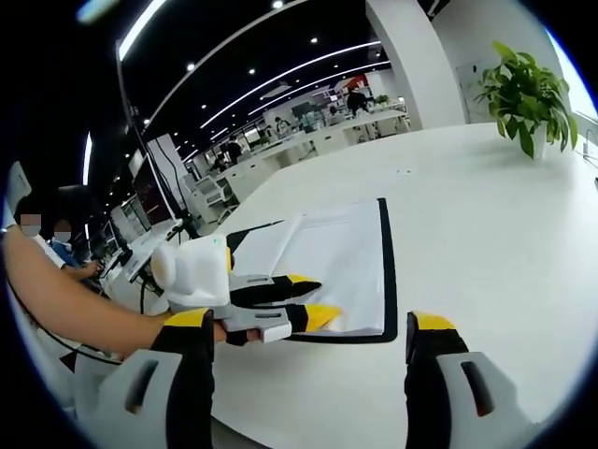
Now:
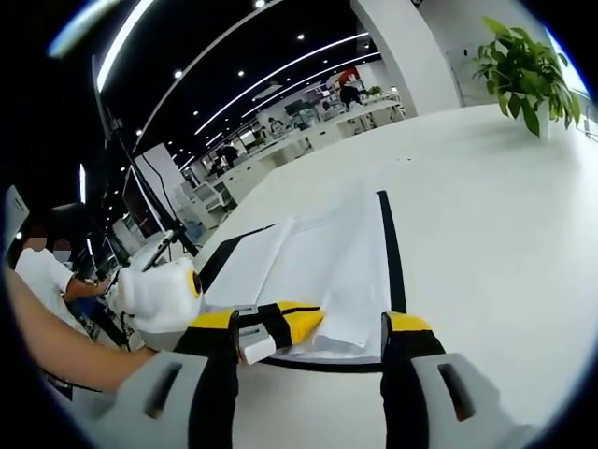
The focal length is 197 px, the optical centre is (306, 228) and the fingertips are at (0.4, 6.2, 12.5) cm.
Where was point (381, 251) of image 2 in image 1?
[378, 252]
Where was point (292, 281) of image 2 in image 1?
[300, 272]
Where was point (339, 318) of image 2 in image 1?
[347, 309]
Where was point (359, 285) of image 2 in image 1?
[359, 281]
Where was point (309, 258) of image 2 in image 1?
[315, 253]
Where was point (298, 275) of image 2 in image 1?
[305, 267]
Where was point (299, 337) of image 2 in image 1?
[313, 326]
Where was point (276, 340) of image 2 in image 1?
[292, 326]
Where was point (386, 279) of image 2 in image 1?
[381, 275]
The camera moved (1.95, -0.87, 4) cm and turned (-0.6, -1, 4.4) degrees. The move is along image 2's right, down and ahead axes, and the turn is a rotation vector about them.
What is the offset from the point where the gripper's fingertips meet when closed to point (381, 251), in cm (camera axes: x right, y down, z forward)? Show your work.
In image 1: (378, 252)
Lens distortion: small
Corrected for the turn = (378, 252) rotated by (0.6, 1, -4.4) degrees = (383, 244)
Parallax in y = 244 − 251 = -7 px, too small to triangulate
Depth ≈ 24.1 cm
Right of the camera ≈ 9.7 cm
Down from the camera ≈ 2.9 cm
Offset = (right, down, depth) − fingertips = (9.7, 2.9, 24.1) − (0.4, 6.2, 12.5) = (9.3, -3.3, 11.6) cm
Between the fingers? no
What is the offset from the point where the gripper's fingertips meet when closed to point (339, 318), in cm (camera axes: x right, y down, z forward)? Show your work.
In image 1: (347, 309)
Lens distortion: too large to triangulate
Depth ≈ 18.5 cm
Right of the camera ≈ 3.4 cm
Down from the camera ≈ 9.1 cm
Offset = (right, down, depth) − fingertips = (3.4, 9.1, 18.5) − (0.4, 6.2, 12.5) = (3.0, 2.9, 6.0) cm
Between the fingers? no
